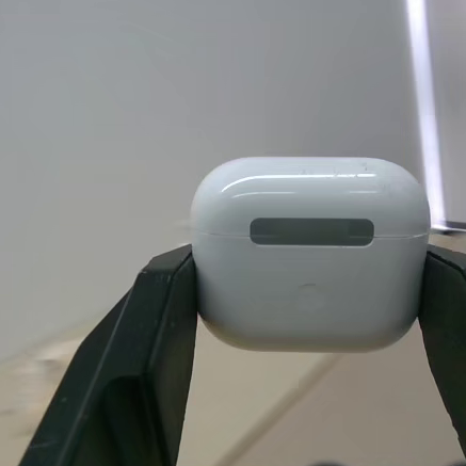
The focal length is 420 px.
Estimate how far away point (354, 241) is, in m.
0.083
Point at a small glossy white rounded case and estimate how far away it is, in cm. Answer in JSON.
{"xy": [310, 244], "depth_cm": 8.4}
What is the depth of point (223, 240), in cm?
8.5
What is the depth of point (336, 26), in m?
0.820
